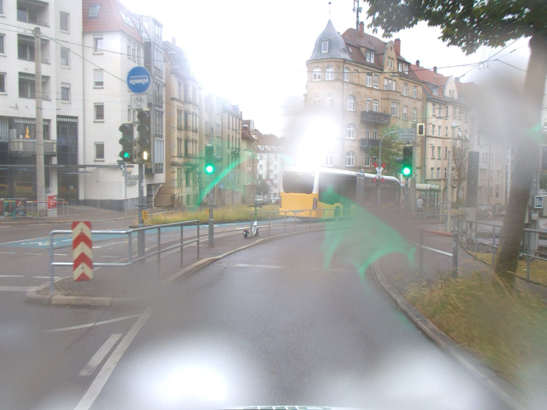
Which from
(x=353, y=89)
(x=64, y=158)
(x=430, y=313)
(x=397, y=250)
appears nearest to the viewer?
(x=430, y=313)

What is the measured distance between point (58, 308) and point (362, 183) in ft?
110

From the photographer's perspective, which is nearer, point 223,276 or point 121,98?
point 223,276

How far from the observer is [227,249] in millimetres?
16309

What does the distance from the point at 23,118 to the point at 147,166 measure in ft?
45.2

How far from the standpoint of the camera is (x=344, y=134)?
6195 centimetres

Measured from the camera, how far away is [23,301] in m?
7.57

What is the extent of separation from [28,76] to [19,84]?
3.20 feet

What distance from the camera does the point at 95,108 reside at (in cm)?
4742

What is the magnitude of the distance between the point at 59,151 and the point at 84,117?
12.0 ft

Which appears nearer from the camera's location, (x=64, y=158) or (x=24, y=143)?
(x=24, y=143)

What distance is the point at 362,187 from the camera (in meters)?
39.7

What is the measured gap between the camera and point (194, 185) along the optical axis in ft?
241

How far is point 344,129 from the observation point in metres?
61.9

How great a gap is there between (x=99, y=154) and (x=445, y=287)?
1961 inches

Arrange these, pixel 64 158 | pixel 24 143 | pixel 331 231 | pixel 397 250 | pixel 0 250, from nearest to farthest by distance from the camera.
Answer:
1. pixel 0 250
2. pixel 397 250
3. pixel 331 231
4. pixel 24 143
5. pixel 64 158

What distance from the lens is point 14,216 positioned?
27.6 metres

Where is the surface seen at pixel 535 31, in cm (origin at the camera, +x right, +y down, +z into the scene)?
(321, -202, 684)

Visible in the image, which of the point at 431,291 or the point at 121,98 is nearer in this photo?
the point at 431,291

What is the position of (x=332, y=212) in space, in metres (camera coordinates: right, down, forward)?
(3.71, 0.46, 34.95)

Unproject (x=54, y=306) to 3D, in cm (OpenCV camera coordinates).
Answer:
(-297, 131, 741)

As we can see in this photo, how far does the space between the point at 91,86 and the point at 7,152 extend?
924cm

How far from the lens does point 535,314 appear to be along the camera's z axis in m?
4.37
